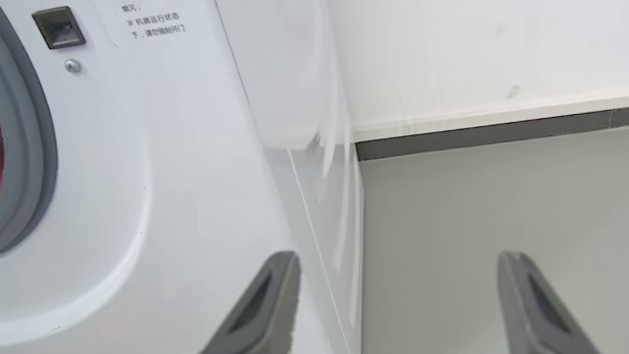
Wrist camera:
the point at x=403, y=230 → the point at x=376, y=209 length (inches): 3.3
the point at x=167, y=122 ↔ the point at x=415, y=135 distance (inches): 28.8
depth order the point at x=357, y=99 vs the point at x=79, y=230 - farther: point at x=357, y=99
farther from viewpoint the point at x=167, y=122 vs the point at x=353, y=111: point at x=353, y=111
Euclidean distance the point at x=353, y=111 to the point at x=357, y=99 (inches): 1.1
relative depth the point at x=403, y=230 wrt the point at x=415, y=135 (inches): -6.4
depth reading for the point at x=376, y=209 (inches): 35.6
